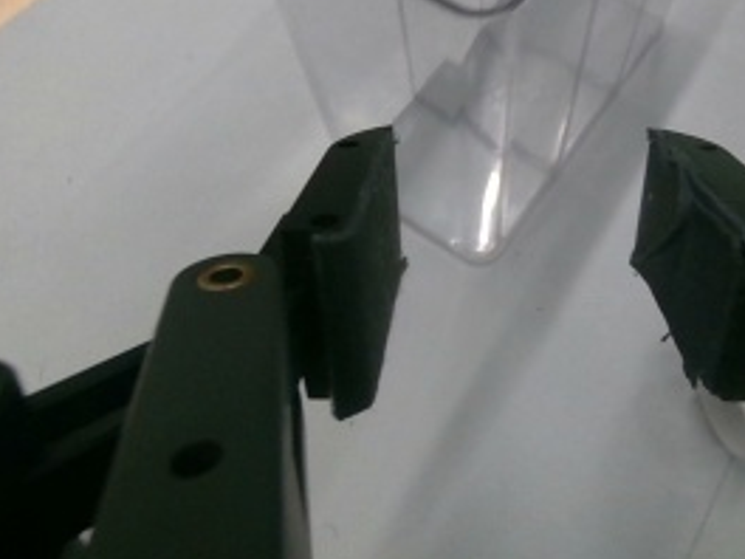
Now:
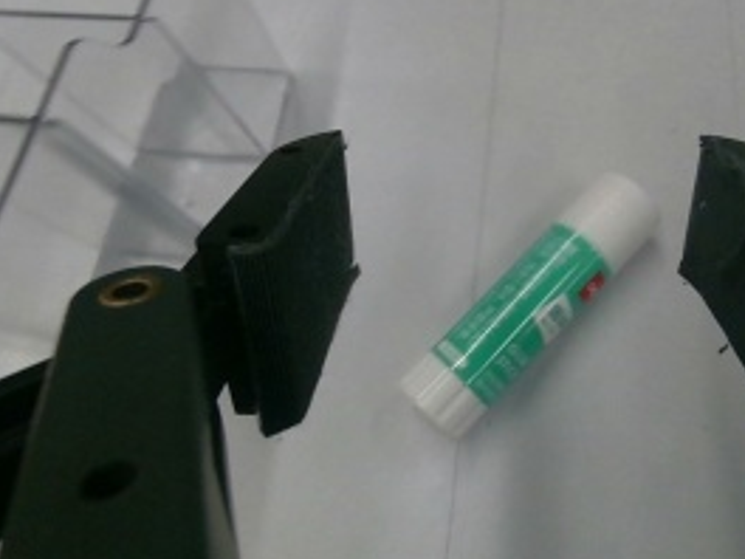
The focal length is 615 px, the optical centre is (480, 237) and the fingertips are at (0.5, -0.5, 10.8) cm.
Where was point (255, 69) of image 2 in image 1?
[629, 2]
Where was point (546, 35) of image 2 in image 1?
out of view
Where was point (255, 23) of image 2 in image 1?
out of view
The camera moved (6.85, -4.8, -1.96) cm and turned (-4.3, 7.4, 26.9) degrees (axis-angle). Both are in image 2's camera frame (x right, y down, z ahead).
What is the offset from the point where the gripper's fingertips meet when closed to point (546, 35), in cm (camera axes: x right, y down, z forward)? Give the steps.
Match in image 1: out of view, so can't triangulate
Depth by eye ≈ 24.7 cm
Right of the camera = (x − centre x) × depth / focal length = (546 − 480) × 24.7 / 615 = 2.7 cm
Down from the camera = (y − centre y) × depth / focal length = (35 − 237) × 24.7 / 615 = -8.1 cm
From the fingertips = (right, down, depth) − fingertips = (2.7, -8.1, 24.7) − (0.5, -0.5, 10.8) = (2.2, -7.6, 13.9) cm
Between the fingers? no
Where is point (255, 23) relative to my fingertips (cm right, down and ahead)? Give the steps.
Match in image 1: out of view, so can't triangulate
Depth by eye ≈ 21.9 cm
Right of the camera = (x − centre x) × depth / focal length = (255 − 480) × 21.9 / 615 = -8.0 cm
Down from the camera = (y − centre y) × depth / focal length = (23 − 237) × 21.9 / 615 = -7.6 cm
From the fingertips = (right, down, depth) − fingertips = (-8.0, -7.6, 21.9) − (0.5, -0.5, 10.8) = (-8.5, -7.1, 11.1) cm
Between the fingers? no
